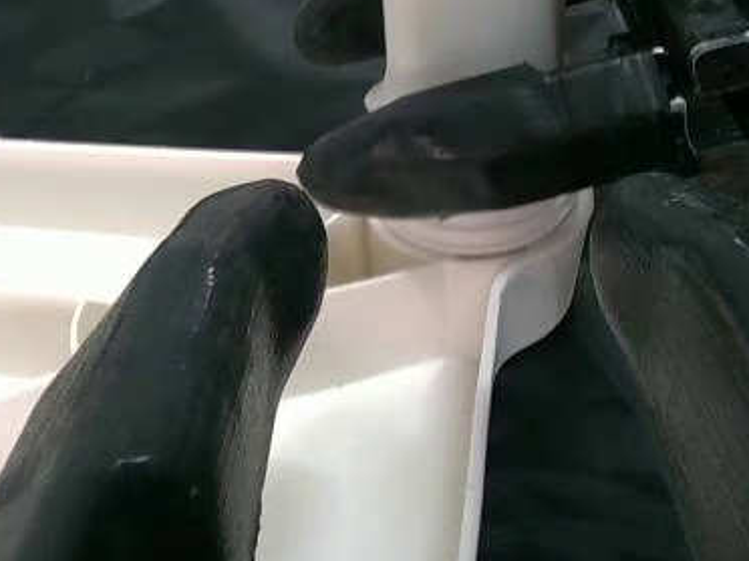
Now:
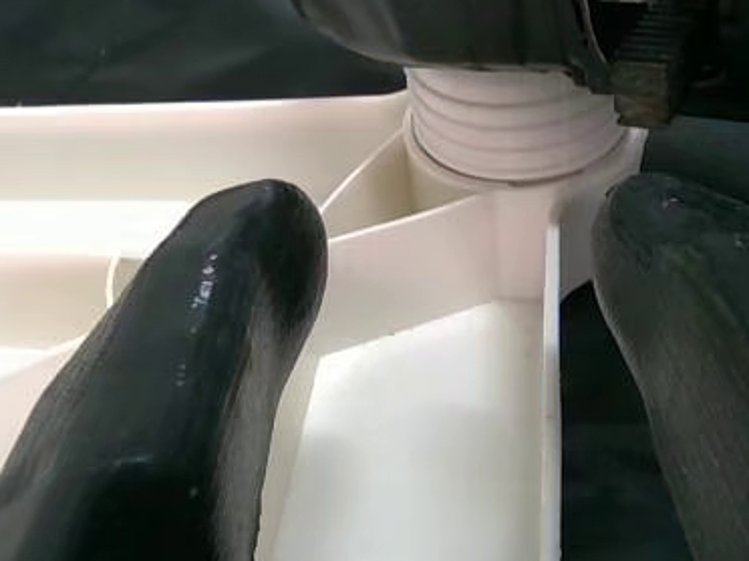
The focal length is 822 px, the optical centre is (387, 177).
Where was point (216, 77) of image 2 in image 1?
[194, 110]
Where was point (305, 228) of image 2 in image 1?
on the gripper
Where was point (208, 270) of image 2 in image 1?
on the gripper
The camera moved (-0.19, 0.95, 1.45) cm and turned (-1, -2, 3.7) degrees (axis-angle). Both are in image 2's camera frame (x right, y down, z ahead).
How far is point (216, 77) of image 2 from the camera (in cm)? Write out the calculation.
Match in image 1: (194, 110)
Lens distortion: small
Corrected for the turn = (194, 110) rotated by (1, 2, -3.7) degrees = (219, 108)
Parallax in y = 108 - 77 = 31 px
Pixels from centre = 108 - 177 = -69 px
Depth = (focal length × move down - pixels from centre × move ahead) / parallax = (822 × 0.95 - (-69) × 1.45) / 31 = (780.9 - (-100.05)) / 31 = 880.95 / 31 = 28.4 cm
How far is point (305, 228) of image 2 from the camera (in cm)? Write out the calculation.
Match in image 1: it moves with the camera, so can't triangulate
Depth by eye ≈ 9.5 cm
